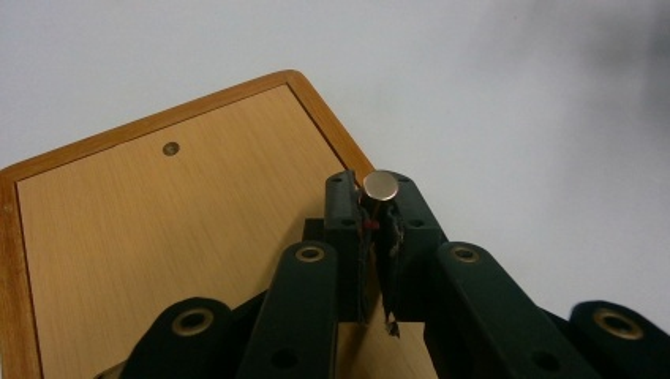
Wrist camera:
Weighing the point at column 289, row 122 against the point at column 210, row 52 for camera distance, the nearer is the point at column 289, row 122.
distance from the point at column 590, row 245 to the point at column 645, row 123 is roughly 8 cm
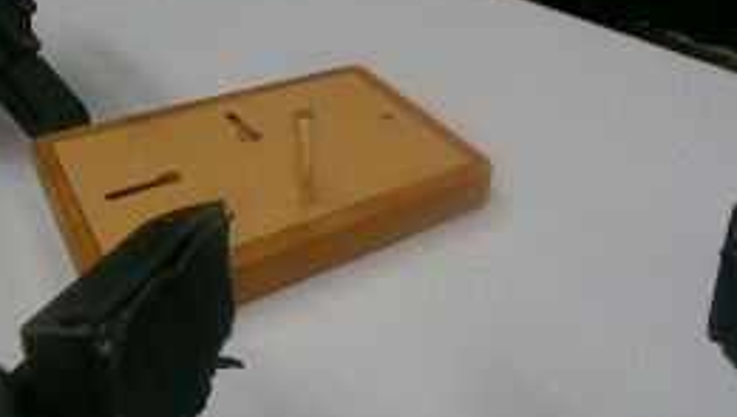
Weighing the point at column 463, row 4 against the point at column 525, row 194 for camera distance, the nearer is the point at column 525, row 194.
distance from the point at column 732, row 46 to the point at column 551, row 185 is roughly 171 cm
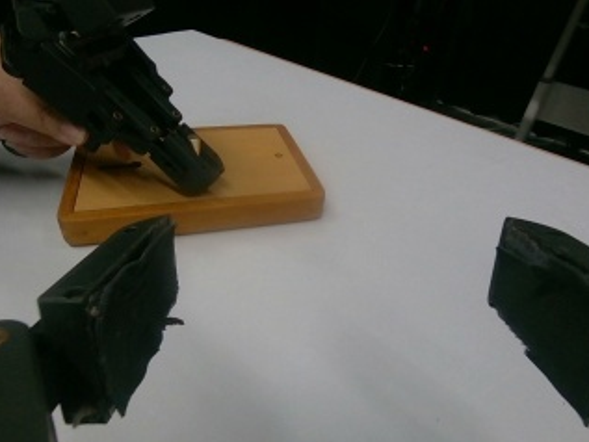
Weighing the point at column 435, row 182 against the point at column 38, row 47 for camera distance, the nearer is the point at column 38, row 47.
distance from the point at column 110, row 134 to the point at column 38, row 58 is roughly 5 cm
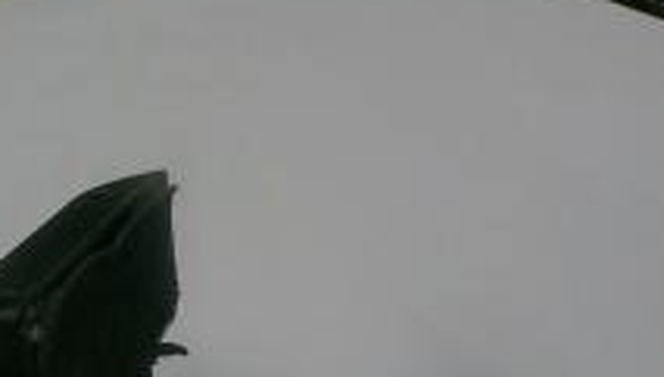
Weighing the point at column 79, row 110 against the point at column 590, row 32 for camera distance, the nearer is the point at column 79, row 110.
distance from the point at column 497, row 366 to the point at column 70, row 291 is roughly 17 cm
